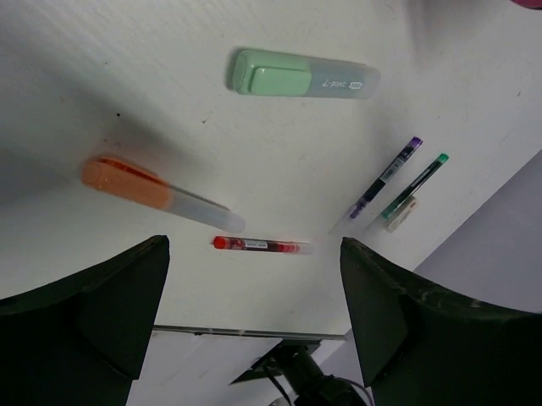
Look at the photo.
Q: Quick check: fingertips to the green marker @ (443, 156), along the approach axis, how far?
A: 23.8 centimetres.
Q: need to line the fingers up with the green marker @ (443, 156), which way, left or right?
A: Right.
